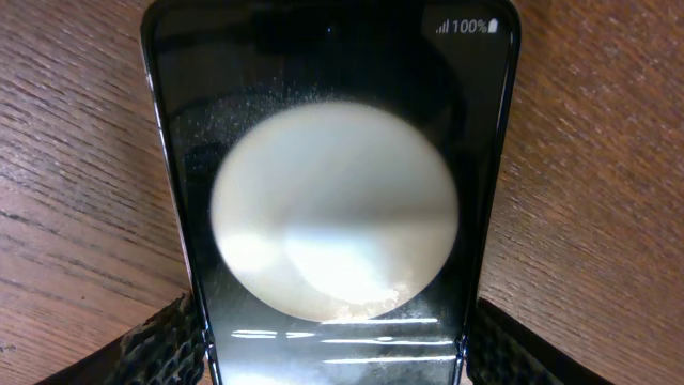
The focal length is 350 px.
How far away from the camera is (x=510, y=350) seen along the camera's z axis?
7.4cm

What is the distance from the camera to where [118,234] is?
92 mm

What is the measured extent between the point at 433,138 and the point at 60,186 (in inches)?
3.62

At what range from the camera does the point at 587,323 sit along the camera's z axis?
4.16 inches

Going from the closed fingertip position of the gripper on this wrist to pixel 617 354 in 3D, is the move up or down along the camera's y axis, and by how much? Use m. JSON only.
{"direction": "down", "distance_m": 0.018}

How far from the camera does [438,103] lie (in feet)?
0.231

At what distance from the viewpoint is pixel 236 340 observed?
9.0cm

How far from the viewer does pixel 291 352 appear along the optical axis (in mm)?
91

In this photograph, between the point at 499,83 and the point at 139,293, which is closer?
the point at 499,83

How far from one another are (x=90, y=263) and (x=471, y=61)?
109mm

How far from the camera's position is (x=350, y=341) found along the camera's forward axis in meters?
0.089

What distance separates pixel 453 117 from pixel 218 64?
4.9 centimetres

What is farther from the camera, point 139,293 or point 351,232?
point 139,293

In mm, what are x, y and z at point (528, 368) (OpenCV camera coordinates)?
(36, 34, 67)

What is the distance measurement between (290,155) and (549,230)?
0.073 meters

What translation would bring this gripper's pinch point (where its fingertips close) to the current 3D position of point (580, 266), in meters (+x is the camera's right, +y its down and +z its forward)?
(0.069, -0.013, 0.003)

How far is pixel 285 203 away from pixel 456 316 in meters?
0.052

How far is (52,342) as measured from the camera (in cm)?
10.4

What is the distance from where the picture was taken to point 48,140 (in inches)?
3.25

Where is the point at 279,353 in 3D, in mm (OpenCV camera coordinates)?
(-17, 42, 91)

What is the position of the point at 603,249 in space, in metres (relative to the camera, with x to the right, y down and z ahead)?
(0.073, 0.016, 0.097)

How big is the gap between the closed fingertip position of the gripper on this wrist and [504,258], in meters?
0.049

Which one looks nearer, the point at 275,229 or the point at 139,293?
the point at 275,229

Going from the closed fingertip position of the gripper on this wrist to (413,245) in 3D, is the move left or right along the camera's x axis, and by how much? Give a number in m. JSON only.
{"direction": "right", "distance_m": 0.017}
